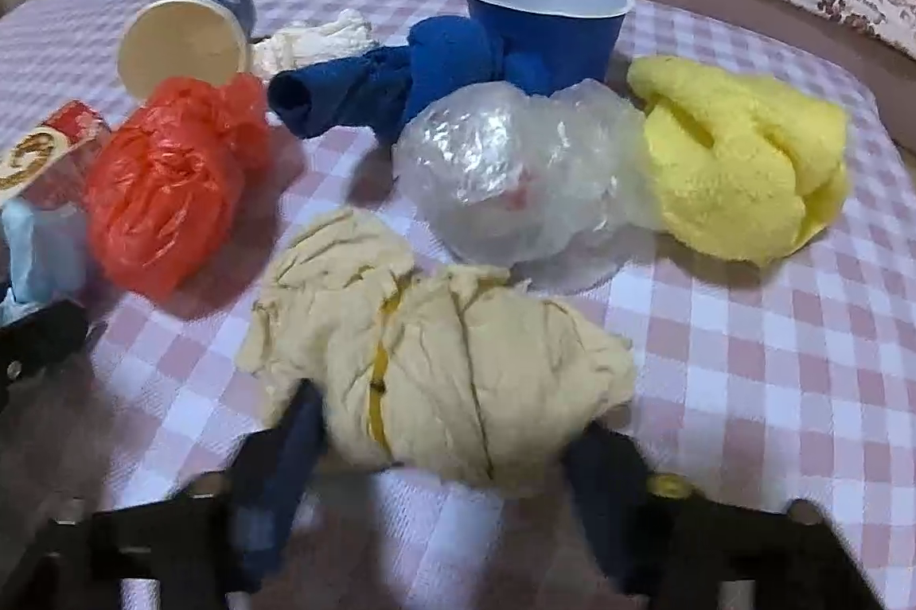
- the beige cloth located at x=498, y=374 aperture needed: 0.049 m
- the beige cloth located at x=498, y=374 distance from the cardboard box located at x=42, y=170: 0.210 m
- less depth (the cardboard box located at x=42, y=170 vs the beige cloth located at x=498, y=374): the beige cloth
